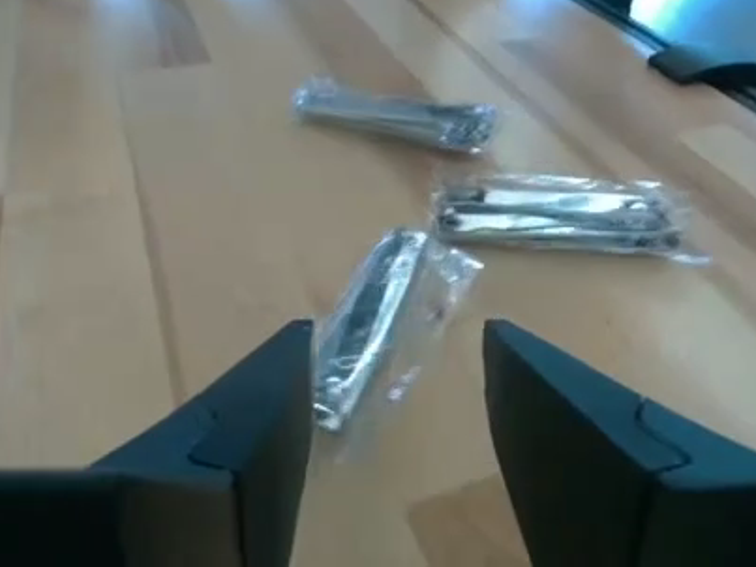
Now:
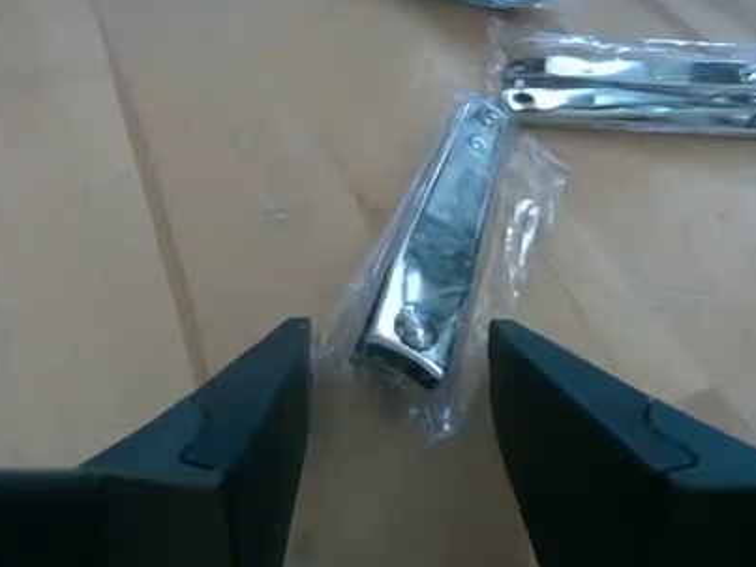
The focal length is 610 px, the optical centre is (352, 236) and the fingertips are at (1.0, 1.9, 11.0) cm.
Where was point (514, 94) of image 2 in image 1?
[446, 219]
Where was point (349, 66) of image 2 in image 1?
[321, 197]
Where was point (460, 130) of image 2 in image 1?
[389, 242]
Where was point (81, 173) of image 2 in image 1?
[109, 276]
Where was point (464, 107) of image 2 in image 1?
[401, 230]
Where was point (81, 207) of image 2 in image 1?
[108, 302]
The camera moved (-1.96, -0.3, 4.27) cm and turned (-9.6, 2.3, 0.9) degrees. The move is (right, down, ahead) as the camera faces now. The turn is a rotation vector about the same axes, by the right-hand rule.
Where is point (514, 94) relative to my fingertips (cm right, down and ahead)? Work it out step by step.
Match in image 1: (446, 219)
Lens distortion: small
Corrected for the turn = (446, 219) rotated by (9.6, -2.3, -0.9) degrees = (421, 114)
Shift in x = 421 - 514 = -93 px
Pixels from centre = 421 - 352 = 69 px
Depth = (focal length · move right - pixels from centre · move ahead) / shift = (610 · (-1.96) - 69 · 4.27) / (-93) = (-1195.6 - 294.63) / (-93) = -1490.23 / (-93) = 16.0 cm
Right of the camera = (x - centre x) · depth / focal length = (514 - 352) · 16.0 / 610 = 4.2 cm
Down from the camera = (y - centre y) · depth / focal length = (94 - 236) · 16.0 / 610 = -3.7 cm
From the fingertips = (right, down, depth) - fingertips = (4.2, -3.7, 16.0) - (1.0, 1.9, 11.0) = (3.2, -5.6, 5.0) cm
Would the fingertips close on that exact spot? no
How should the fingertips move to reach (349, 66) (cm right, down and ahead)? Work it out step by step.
Match in image 1: (321, 197)
Lens distortion: small
Corrected for the turn = (321, 197) rotated by (9.6, -2.3, -0.9) degrees = (294, 93)
Shift in x = 294 - 349 = -55 px
Pixels from centre = 294 - 352 = -58 px
Depth = (focal length · move right - pixels from centre · move ahead) / shift = (610 · (-1.96) - (-58) · 4.27) / (-55) = (-1195.6 - (-247.66)) / (-55) = -947.94 / (-55) = 17.2 cm
Right of the camera = (x - centre x) · depth / focal length = (349 - 352) · 17.2 / 610 = -0.1 cm
Down from the camera = (y - centre y) · depth / focal length = (66 - 236) · 17.2 / 610 = -4.8 cm
From the fingertips = (right, down, depth) - fingertips = (-0.1, -4.8, 17.2) - (1.0, 1.9, 11.0) = (-1.1, -6.7, 6.2) cm
Would the fingertips close on that exact spot? no
